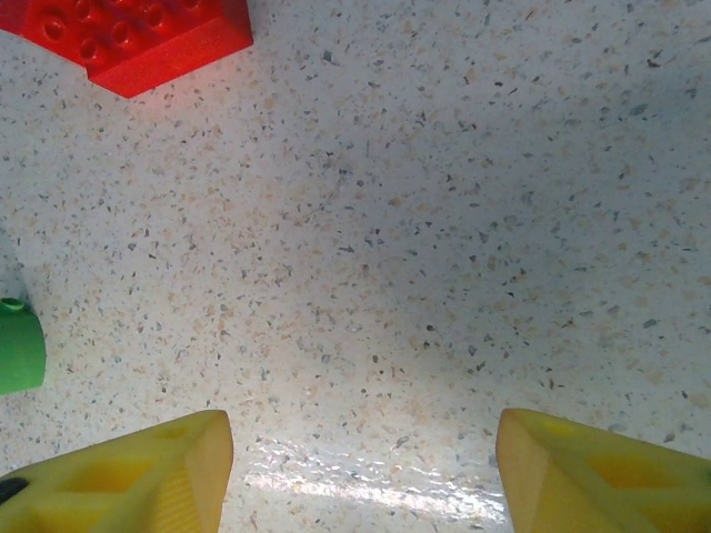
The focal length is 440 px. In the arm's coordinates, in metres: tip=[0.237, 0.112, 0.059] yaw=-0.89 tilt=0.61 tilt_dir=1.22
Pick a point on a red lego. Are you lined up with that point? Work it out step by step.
Red lego: pixel (134, 44)
Spot straight below the gripper: (415, 386)
Offset right in the image ≈ -0.096 m
Offset up in the image ≈ 0.120 m
Image right, in the arm's axes = (cos(yaw), sin(yaw)) = (cos(-0.89), sin(-0.89)) = (0.629, -0.777)
Image up, in the arm's axes = (-sin(yaw), cos(yaw)) = (0.777, 0.629)
Move = offset right × image right + offset up × image up = -0.096 × (0.629, -0.777) + 0.120 × (0.777, 0.629) = (0.033, 0.150) m
New position = tip + move = (0.237, 0.112) + (0.033, 0.150) = (0.270, 0.262) m
Distance to move = √(0.033² + 0.150²) = 0.154 m
Lined up (within 0.02 m)? 0.154 ≥ 0.02, so no
